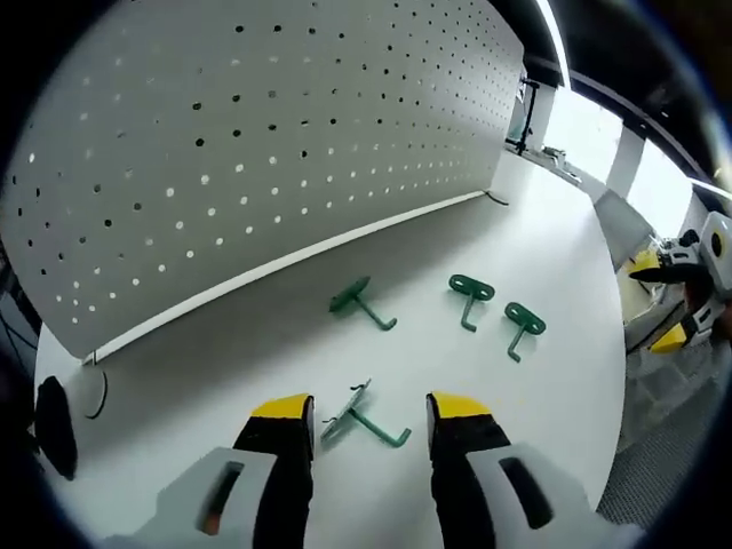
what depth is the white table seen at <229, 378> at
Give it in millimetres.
Looks like 133 mm.
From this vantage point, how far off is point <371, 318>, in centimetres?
Roughly 18.5 cm.
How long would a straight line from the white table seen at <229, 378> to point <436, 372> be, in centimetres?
Roughly 14.2 cm in a straight line.
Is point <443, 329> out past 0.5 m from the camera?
no
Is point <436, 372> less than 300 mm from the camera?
yes
